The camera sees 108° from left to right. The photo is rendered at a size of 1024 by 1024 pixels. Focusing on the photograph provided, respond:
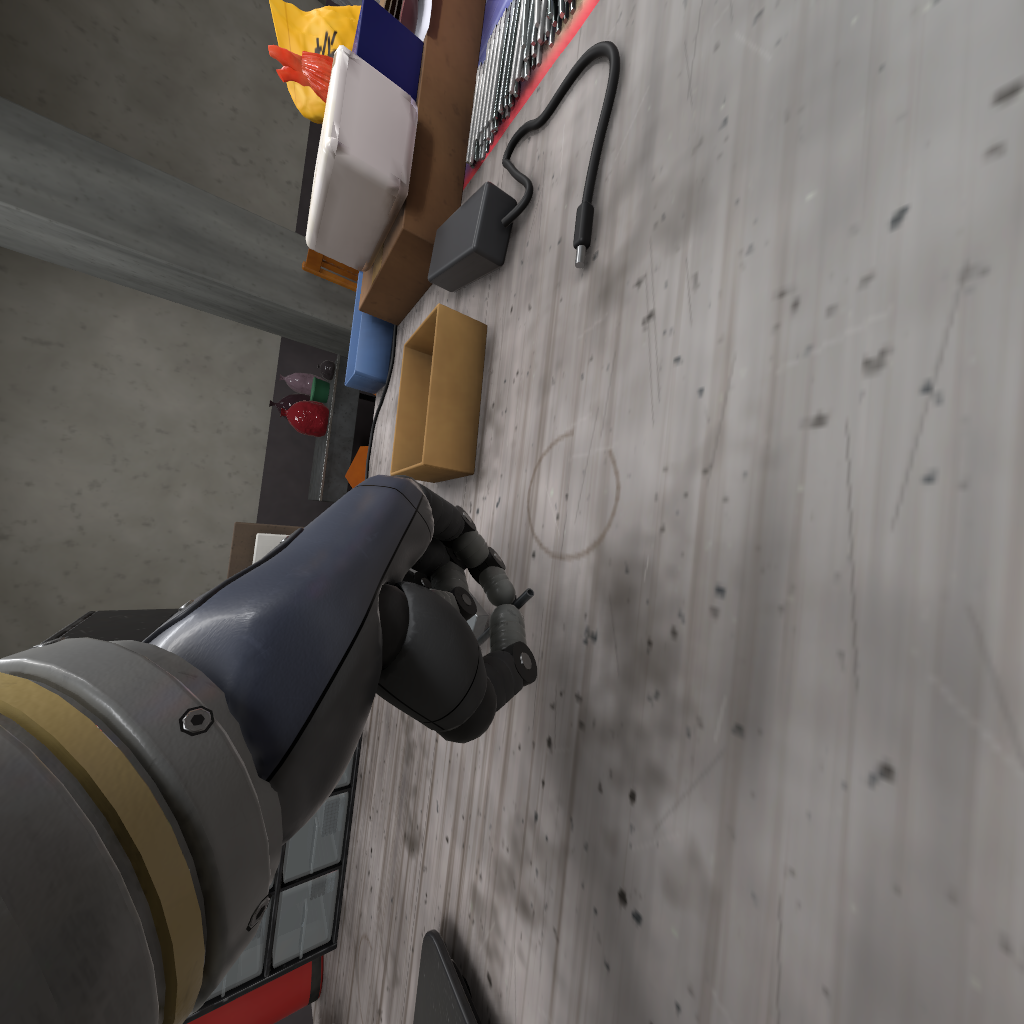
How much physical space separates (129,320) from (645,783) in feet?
12.983

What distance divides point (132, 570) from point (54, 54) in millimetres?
3365

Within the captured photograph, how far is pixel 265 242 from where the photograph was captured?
6.598ft

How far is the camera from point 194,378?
2816 mm

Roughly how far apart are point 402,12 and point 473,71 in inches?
3.31

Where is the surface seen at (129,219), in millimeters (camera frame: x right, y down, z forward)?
(-1768, -1352, 1721)

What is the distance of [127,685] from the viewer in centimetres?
5.1

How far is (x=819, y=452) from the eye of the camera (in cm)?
11.7

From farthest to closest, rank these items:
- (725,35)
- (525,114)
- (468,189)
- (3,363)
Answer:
(3,363) > (468,189) > (525,114) > (725,35)

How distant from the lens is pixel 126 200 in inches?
67.45

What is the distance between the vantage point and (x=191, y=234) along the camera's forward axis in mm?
1843

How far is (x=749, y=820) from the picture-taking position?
0.122 meters

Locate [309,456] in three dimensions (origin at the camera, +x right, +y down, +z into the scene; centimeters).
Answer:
(-177.0, -48.5, 325.5)

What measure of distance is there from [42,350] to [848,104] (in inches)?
156.48

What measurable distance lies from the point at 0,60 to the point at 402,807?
467.8 centimetres

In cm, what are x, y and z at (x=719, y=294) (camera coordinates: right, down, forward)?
(8.4, -8.8, 15.0)

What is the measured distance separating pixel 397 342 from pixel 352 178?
22.7 cm

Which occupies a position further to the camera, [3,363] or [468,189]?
[3,363]

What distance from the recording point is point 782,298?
0.429ft

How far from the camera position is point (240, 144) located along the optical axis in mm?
2923

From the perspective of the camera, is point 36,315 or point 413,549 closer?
point 413,549

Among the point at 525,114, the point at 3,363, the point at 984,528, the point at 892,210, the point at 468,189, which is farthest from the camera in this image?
the point at 3,363

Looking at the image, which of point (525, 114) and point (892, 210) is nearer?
point (892, 210)
